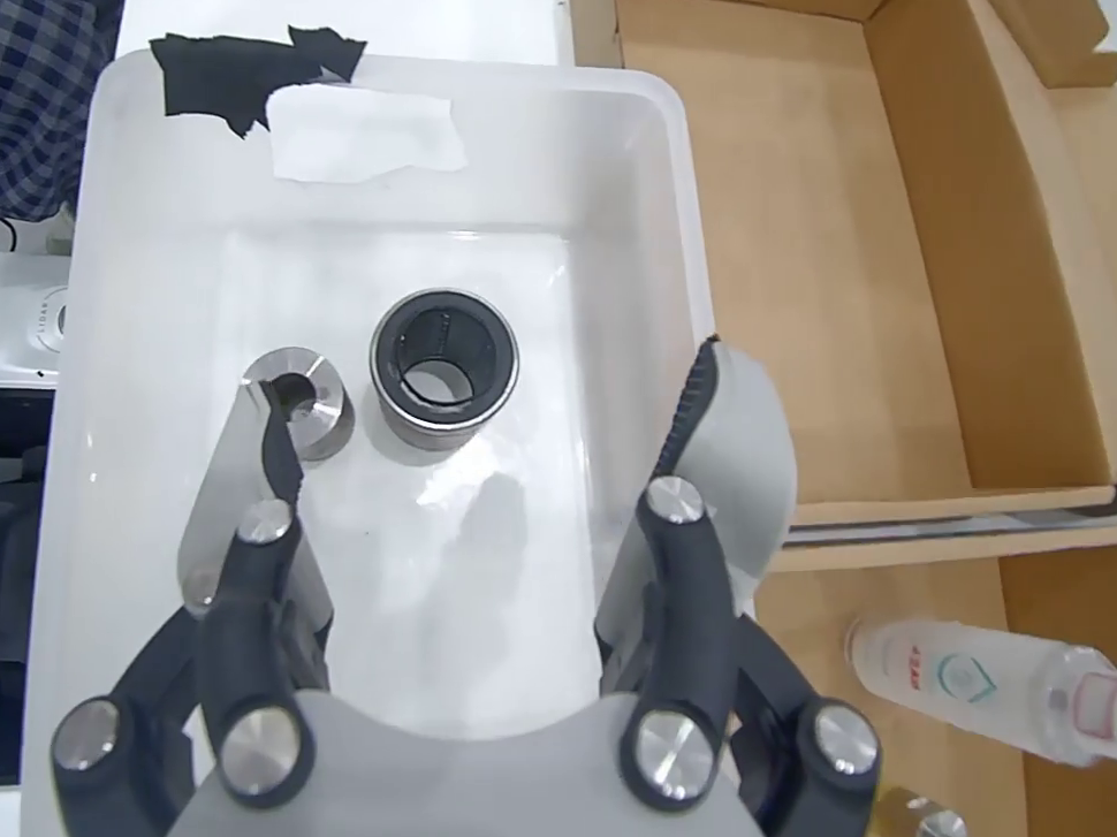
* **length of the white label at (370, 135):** 7 cm
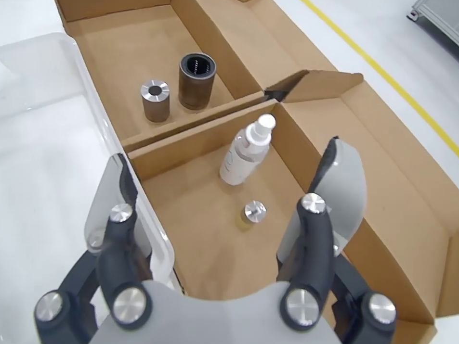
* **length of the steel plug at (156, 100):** 6 cm
